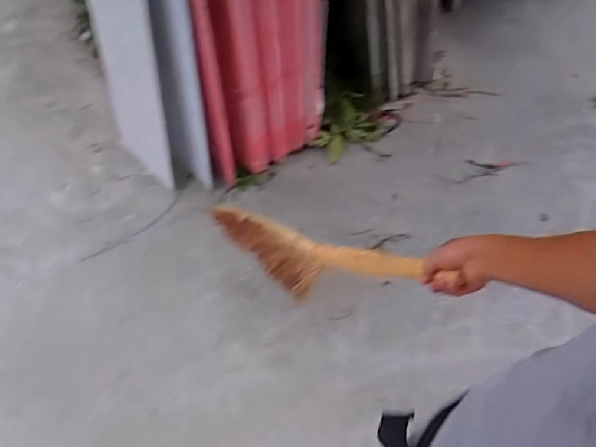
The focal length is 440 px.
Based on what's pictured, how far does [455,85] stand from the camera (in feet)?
7.295

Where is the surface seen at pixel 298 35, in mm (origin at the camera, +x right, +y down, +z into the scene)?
(3, -659, 1545)

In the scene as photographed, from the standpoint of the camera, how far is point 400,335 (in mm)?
1521

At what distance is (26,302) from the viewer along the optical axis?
1.585 meters

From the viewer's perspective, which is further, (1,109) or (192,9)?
(1,109)

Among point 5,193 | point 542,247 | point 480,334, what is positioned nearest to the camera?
point 542,247

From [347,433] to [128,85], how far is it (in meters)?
1.579

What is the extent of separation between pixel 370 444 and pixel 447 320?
1.578ft

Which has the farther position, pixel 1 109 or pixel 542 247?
pixel 1 109

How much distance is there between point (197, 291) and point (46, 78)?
1.470 m

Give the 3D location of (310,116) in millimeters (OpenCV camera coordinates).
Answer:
(50, -445, 1838)

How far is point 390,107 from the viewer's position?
211.2 centimetres

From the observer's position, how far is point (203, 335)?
1.517m

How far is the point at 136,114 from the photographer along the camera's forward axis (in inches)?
74.26

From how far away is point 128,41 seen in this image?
1716 millimetres

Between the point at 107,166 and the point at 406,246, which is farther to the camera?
the point at 107,166

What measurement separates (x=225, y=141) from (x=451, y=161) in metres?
0.981

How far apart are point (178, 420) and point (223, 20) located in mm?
1254

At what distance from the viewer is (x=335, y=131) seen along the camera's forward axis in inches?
77.50

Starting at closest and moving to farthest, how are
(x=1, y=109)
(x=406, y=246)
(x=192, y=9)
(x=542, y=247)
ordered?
(x=542, y=247) → (x=192, y=9) → (x=406, y=246) → (x=1, y=109)

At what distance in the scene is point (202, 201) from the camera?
180.5 cm

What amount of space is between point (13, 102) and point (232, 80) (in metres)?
1.389

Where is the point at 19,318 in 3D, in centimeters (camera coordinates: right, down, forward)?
(-98.3, 33.6, 155.9)
